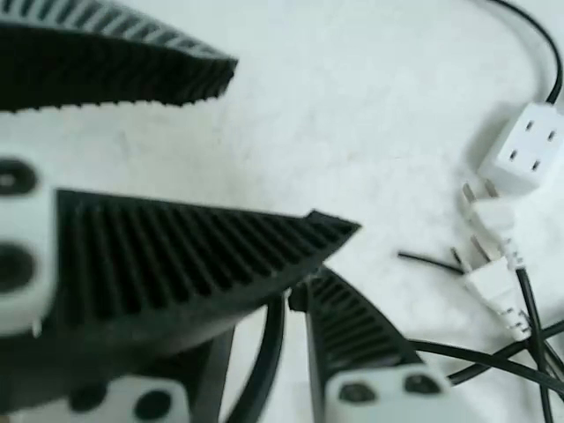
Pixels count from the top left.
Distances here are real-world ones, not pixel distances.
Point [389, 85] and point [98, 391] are 25 cm apart.
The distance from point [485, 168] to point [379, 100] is 8 cm.
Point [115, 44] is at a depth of 6 cm.
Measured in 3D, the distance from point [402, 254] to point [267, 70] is 16 cm.
